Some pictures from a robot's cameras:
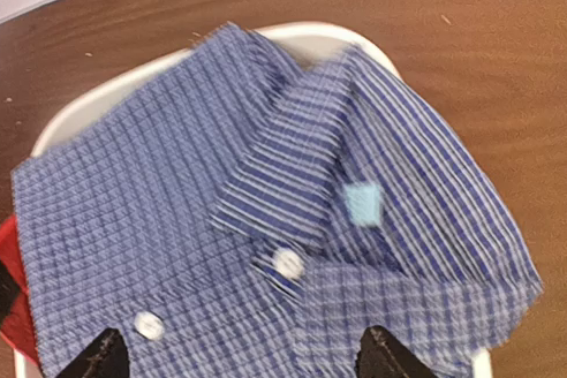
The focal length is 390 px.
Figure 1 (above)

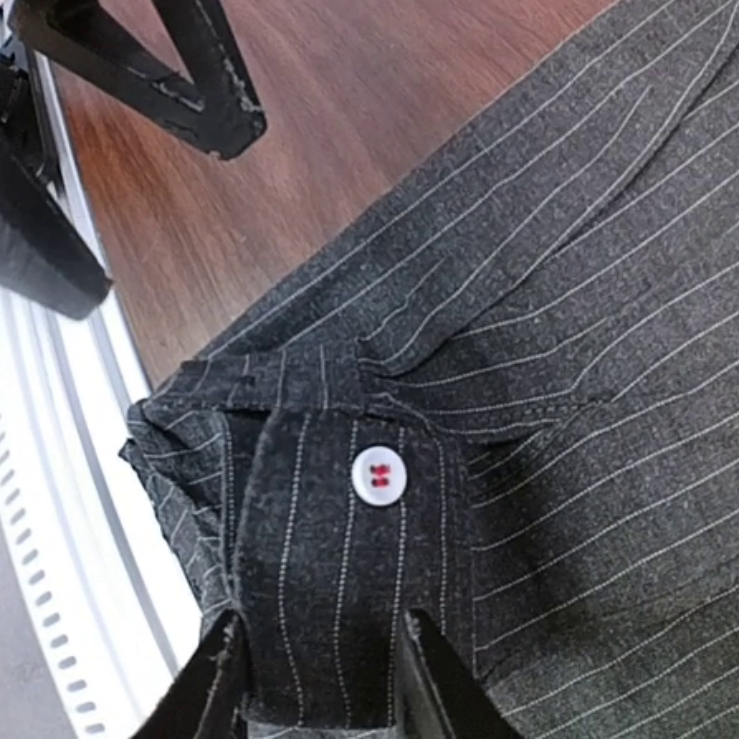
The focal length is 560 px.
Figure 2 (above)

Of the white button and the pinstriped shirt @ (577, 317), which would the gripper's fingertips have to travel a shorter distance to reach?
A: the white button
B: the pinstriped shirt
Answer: A: the white button
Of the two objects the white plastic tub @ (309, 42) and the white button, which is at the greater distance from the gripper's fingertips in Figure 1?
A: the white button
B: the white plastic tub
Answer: B: the white plastic tub
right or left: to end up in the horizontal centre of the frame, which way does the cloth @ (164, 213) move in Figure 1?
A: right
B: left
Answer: A: right
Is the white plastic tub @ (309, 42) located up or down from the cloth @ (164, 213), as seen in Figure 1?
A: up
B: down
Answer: A: up
